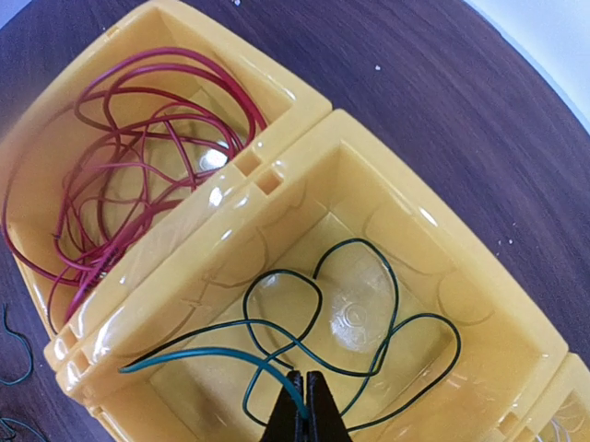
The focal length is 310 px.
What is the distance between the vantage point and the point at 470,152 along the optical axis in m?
0.17

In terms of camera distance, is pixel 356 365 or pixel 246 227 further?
pixel 356 365

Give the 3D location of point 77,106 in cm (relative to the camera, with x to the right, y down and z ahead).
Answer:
(-11.4, -5.8, 12.6)

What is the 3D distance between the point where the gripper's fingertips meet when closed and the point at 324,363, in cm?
5.9

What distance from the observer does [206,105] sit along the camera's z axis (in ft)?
0.61

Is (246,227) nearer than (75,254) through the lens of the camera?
Yes

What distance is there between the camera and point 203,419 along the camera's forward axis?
0.469 ft

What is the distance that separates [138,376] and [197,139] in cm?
13.8

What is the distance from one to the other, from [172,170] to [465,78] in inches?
8.30

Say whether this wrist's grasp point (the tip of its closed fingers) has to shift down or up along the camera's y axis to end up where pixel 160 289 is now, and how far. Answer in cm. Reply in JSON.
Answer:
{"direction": "up", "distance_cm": 3.3}

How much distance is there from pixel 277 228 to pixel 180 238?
39 mm

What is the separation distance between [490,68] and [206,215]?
0.769 ft

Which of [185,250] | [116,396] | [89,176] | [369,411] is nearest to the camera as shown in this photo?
[185,250]

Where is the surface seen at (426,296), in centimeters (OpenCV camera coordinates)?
(6.1, 3.8, 14.0)

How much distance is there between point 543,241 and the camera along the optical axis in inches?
6.23

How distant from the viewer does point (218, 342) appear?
0.499 ft

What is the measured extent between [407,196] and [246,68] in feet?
0.24

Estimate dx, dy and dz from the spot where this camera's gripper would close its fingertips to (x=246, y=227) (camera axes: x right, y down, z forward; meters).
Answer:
(-0.017, -0.052, 0.000)

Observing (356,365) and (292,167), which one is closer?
(292,167)

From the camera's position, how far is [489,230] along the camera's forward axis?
0.16 metres

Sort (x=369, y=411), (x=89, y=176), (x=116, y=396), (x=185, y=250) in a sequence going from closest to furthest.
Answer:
(x=185, y=250) → (x=116, y=396) → (x=369, y=411) → (x=89, y=176)

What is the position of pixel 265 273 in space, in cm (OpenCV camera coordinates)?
(-1.7, 2.8, 16.0)

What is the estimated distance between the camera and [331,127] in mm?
96

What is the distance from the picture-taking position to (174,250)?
0.292 ft

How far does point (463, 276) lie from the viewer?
0.09 metres

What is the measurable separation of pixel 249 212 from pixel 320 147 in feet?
0.10

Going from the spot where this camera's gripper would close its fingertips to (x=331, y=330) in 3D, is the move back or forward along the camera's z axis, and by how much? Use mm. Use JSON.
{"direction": "forward", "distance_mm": 61}
